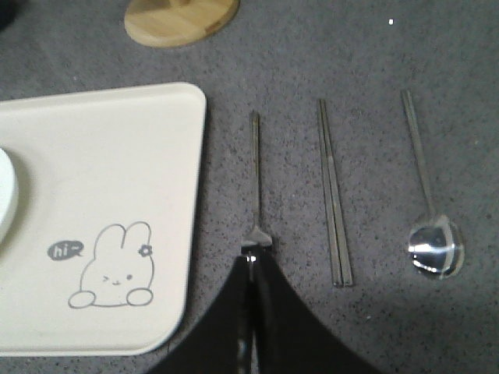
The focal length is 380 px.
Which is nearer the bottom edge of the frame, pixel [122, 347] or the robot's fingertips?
pixel [122, 347]
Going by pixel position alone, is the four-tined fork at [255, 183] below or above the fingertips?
above
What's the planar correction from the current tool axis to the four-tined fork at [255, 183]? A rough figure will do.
3 mm to the right and 50 mm down
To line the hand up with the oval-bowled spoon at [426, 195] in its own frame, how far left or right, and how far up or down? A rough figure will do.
137 mm to the right and 48 mm down
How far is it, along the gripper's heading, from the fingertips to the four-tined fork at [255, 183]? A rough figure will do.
212 mm
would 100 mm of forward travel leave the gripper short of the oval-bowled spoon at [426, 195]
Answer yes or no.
yes
